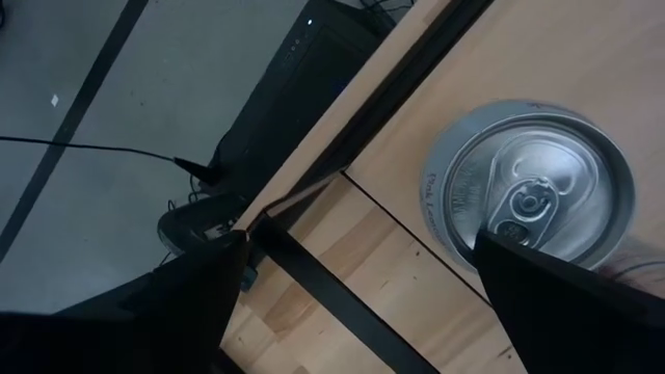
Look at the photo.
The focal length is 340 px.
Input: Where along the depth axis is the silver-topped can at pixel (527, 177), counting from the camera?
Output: 10.4 centimeters
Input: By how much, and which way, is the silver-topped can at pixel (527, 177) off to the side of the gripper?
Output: right 5.0 centimeters
